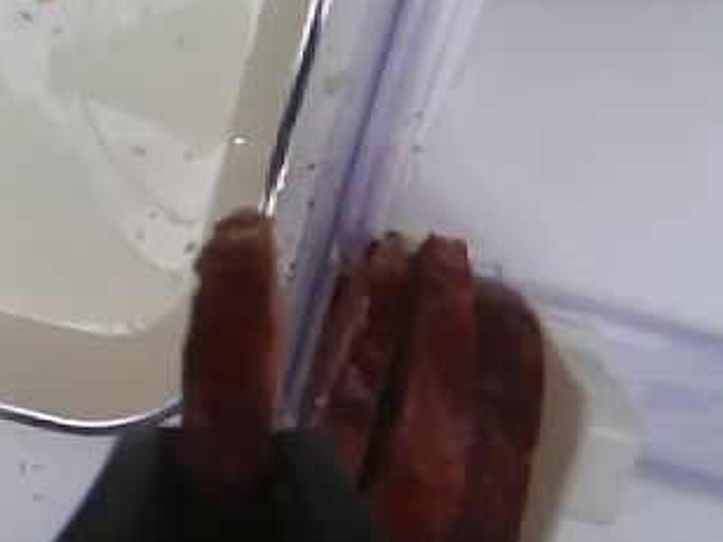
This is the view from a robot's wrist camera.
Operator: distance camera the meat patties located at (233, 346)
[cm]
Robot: approx. 10.8 cm
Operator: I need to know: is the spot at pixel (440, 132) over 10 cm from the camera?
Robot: yes
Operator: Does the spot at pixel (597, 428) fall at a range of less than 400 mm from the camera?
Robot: yes
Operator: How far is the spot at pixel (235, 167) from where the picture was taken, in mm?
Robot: approx. 225 mm
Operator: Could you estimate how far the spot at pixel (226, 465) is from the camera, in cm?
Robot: approx. 10.8 cm
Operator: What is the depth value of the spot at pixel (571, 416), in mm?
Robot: approx. 190 mm
